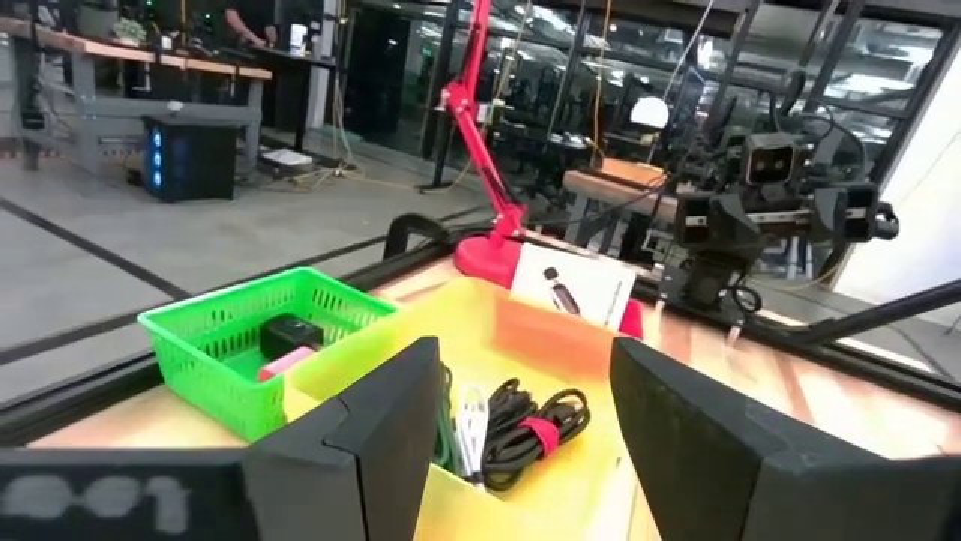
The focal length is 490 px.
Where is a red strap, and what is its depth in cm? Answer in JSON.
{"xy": [542, 427], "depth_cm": 34.9}
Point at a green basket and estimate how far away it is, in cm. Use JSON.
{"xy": [204, 328], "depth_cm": 35.5}
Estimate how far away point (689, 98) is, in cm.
350.2
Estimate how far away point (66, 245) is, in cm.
222.9
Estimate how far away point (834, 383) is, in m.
0.620
